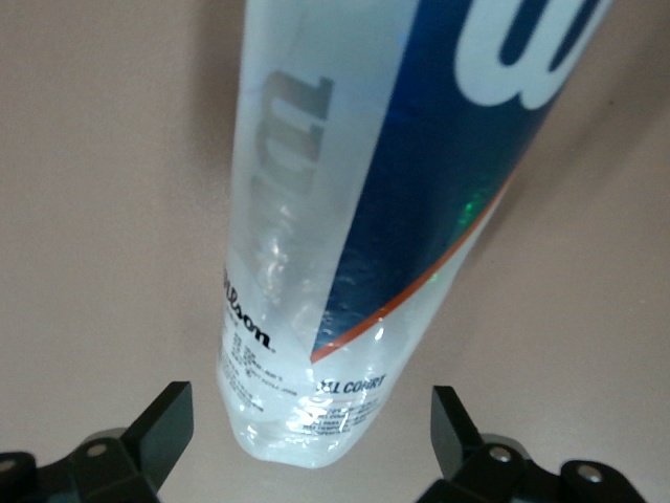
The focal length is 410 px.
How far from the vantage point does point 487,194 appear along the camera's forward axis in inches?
3.49

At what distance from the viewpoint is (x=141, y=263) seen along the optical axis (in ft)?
0.64

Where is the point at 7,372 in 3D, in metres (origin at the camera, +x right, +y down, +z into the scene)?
(-0.217, 0.077, 0.265)

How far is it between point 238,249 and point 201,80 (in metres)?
0.07

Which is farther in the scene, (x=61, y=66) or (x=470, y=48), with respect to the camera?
(x=61, y=66)

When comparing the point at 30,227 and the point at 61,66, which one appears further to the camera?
the point at 30,227

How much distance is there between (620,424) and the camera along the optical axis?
0.24 m

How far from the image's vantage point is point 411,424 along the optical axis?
10.44 inches

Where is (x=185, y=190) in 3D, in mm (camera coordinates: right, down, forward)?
(-63, -27, 168)

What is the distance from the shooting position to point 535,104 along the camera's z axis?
7.7 centimetres

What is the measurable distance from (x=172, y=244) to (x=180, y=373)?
0.10 m

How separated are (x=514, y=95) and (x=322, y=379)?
9.0cm

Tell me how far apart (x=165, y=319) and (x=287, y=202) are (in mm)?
159

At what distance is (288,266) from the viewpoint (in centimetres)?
10.0

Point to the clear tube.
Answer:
[347,262]

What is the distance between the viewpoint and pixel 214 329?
221 millimetres

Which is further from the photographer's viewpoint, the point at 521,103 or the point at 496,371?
the point at 496,371

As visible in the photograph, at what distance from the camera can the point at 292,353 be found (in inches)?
4.60
